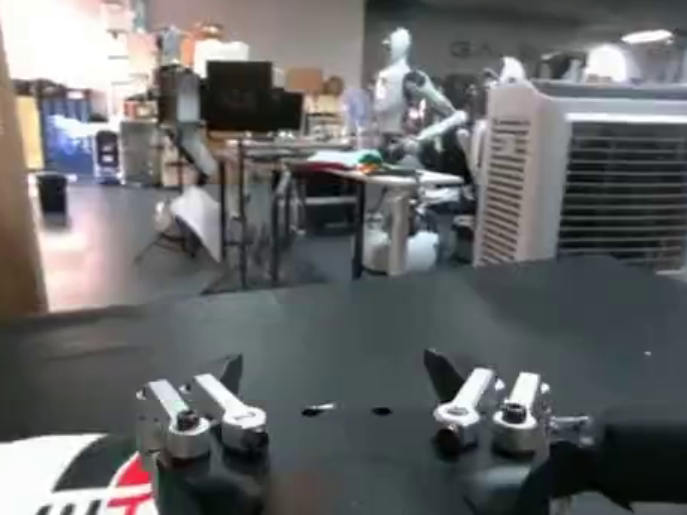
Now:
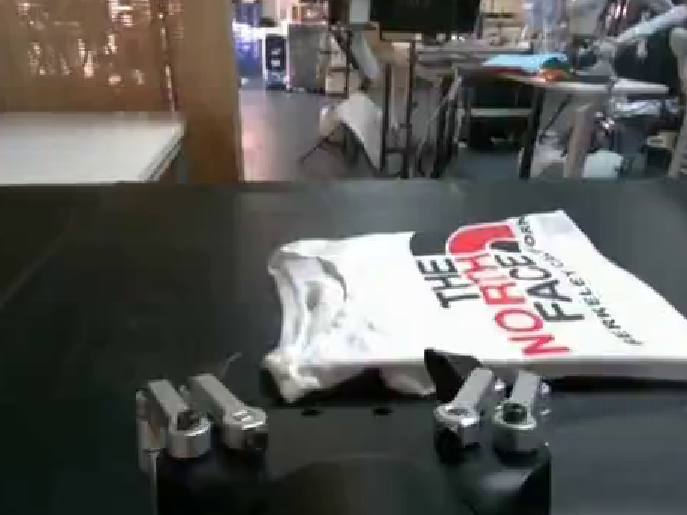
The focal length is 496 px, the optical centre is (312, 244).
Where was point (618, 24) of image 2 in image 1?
[418, 124]
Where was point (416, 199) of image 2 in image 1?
[232, 317]
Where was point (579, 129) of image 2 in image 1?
[398, 217]
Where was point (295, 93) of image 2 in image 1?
[131, 188]
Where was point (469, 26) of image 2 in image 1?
[295, 123]
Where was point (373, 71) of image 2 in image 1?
[208, 165]
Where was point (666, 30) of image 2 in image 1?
[453, 130]
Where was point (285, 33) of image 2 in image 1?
[116, 129]
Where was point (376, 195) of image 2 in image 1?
[186, 315]
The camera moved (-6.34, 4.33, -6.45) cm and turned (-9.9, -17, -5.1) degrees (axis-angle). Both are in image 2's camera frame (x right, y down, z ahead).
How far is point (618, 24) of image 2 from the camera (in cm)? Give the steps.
In image 1: (418, 124)
Lens distortion: small
Without the rotation = (418, 124) rotated by (9.9, 17, 5.1) degrees = (618, 25)
Disparity in y = 25 - 24 = 1 px, too small to triangulate
Estimated depth: about 284.3 cm
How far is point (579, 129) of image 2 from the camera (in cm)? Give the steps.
In image 1: (398, 217)
Lens distortion: small
Without the rotation = (398, 217) rotated by (9.9, 17, 5.1) degrees = (574, 137)
Disparity in y = 137 - 129 = 8 px, too small to triangulate
Estimated depth: about 187.4 cm
